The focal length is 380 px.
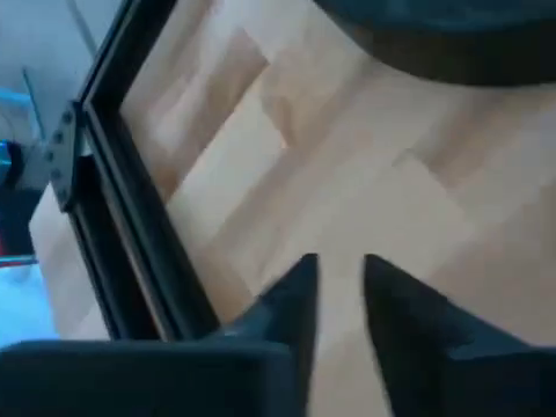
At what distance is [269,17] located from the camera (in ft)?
0.653

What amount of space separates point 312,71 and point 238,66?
5.3cm

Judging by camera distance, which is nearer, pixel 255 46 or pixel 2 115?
pixel 255 46

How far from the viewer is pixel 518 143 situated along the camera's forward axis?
0.120 metres

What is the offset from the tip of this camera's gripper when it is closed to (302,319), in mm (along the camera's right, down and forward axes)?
(-11, 6, -22)

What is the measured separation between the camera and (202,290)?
225 mm

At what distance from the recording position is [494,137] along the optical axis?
125 mm

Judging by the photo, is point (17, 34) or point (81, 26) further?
point (17, 34)

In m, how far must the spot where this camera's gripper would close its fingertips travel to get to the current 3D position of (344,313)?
0.061

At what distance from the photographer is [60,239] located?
34.3 centimetres

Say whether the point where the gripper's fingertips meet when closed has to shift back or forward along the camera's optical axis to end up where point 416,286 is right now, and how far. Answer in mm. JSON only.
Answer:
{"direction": "back", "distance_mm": 26}

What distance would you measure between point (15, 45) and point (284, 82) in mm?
2942

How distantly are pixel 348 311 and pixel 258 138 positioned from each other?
9.9 cm

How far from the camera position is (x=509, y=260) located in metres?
0.121

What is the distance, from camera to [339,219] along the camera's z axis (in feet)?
0.543

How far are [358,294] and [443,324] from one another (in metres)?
0.096

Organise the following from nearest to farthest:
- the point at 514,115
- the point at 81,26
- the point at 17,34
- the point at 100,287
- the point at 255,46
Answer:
the point at 514,115 < the point at 255,46 < the point at 100,287 < the point at 81,26 < the point at 17,34

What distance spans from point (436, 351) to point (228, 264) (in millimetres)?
162

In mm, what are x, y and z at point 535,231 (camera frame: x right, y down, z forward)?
(84, 7, 116)

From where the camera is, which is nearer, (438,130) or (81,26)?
(438,130)

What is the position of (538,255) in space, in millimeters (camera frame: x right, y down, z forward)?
(84, 15, 115)

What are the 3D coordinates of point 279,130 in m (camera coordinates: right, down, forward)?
(0.001, -0.039, 0.190)

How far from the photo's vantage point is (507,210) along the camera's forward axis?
121 mm

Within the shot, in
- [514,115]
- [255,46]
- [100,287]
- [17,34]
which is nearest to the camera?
[514,115]

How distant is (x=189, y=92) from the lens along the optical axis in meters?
0.242

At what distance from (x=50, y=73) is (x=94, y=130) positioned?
223.9 cm

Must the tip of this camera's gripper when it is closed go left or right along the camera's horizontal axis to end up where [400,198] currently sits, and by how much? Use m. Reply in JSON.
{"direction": "right", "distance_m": 0.032}
